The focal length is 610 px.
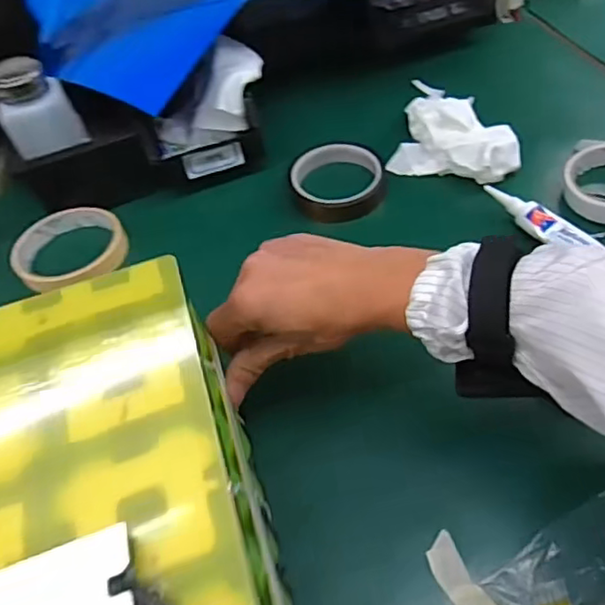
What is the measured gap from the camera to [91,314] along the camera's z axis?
341 mm

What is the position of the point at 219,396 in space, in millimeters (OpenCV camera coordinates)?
(-42, 51, 359)

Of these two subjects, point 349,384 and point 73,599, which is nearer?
point 73,599

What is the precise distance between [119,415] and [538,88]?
0.565 meters

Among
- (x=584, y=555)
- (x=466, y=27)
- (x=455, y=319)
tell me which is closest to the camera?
(x=455, y=319)

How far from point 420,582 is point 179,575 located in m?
0.174

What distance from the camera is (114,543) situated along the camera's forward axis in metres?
0.252

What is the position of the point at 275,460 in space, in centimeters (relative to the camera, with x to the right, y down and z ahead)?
(-1.5, 11.4, 46.4)

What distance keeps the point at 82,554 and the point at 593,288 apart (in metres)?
0.243

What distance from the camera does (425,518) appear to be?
16.85 inches

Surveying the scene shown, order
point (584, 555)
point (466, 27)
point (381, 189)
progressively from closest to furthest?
1. point (584, 555)
2. point (381, 189)
3. point (466, 27)

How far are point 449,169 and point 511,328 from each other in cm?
27.9

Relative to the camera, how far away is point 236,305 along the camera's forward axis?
385 mm

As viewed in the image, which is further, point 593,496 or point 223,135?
point 223,135

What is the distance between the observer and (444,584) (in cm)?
35.6

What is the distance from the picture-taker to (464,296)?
32.4 centimetres

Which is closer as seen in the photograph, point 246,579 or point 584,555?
point 246,579

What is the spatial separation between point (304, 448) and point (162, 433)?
0.193 m

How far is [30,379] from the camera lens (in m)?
0.322

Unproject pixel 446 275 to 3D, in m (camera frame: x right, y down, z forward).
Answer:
(0.082, -0.015, 0.333)

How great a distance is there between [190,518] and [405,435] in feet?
0.719

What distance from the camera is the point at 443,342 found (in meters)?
0.334

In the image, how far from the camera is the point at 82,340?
0.332 m
